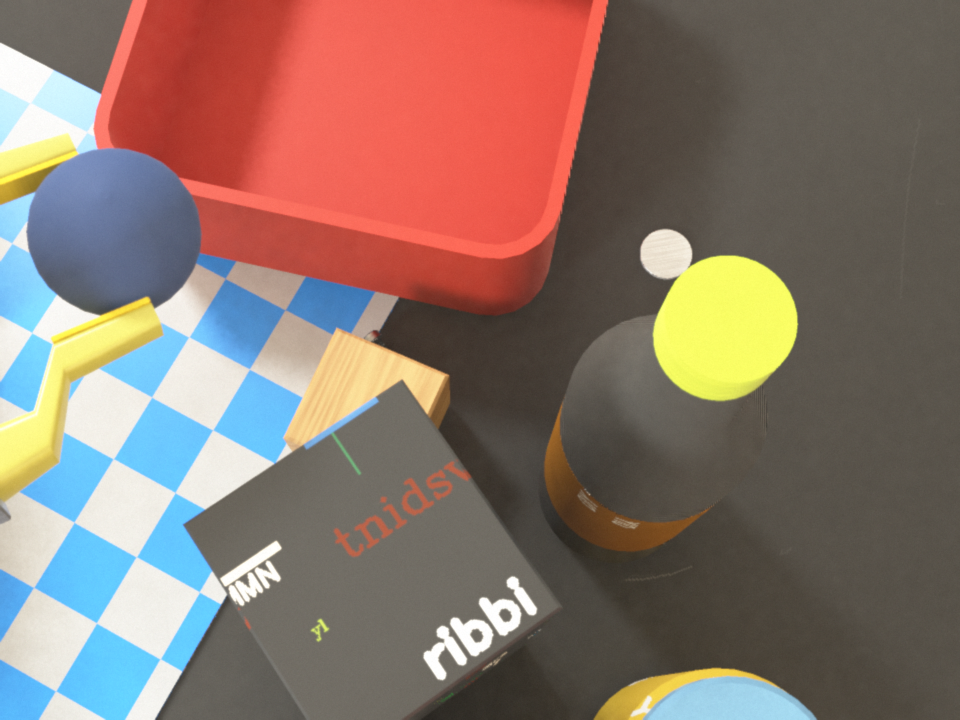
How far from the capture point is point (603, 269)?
0.53 metres

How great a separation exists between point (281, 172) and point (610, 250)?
0.469ft

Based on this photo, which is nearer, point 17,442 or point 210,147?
point 17,442

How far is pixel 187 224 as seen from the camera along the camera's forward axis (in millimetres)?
294

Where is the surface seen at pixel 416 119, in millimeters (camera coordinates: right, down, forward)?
(-27, -103, 545)

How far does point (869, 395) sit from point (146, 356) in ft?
0.97

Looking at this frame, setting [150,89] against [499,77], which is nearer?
[150,89]

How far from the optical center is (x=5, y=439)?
0.27 meters

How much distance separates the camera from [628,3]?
567 mm

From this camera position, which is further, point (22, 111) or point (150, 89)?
point (22, 111)

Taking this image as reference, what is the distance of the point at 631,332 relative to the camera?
0.36m

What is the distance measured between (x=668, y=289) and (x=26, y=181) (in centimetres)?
29.8

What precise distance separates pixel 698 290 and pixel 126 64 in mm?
280

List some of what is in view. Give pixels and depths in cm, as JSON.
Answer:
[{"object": "coin", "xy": [665, 254], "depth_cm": 53.4}, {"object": "box", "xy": [373, 567], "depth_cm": 30.9}]

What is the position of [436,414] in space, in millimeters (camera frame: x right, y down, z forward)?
(-17, 21, 484)

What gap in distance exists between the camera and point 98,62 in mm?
555

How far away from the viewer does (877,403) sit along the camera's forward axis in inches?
20.47

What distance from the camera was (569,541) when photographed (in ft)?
1.61
